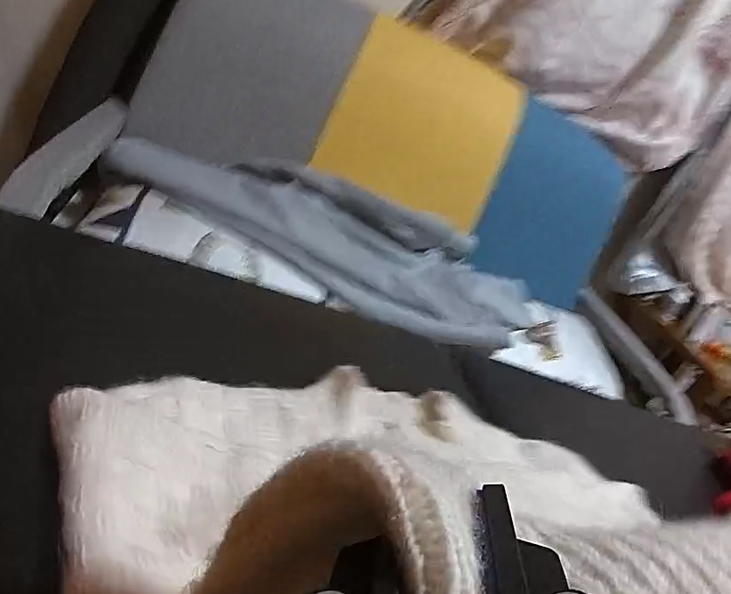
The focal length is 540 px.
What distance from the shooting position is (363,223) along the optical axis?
1.00 metres

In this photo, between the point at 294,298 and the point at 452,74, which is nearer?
the point at 294,298

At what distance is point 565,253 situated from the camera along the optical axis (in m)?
1.27

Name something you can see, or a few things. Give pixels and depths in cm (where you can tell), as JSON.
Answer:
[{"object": "chair", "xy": [356, 110], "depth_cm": 104.3}, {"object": "garment", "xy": [356, 241], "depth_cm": 96.2}, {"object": "sweater", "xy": [287, 469]}]

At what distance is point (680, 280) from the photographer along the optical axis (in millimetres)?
1554

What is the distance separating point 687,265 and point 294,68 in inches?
51.93

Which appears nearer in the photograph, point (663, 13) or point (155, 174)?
point (155, 174)

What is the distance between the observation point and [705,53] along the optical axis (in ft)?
3.97

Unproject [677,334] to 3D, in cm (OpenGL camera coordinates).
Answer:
(94.7, -9.8, -145.1)

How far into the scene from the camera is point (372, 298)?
887mm

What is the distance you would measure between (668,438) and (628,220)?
0.99 metres

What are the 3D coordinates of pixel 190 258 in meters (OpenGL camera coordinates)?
(-0.249, 0.057, -0.743)

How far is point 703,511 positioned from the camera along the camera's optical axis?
0.58 m

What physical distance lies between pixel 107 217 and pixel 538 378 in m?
0.66

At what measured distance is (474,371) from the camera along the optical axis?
0.63 metres

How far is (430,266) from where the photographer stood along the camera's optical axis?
1057 mm

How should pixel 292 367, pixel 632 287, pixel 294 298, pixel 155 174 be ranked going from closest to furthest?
pixel 292 367, pixel 294 298, pixel 155 174, pixel 632 287

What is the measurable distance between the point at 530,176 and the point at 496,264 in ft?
0.72
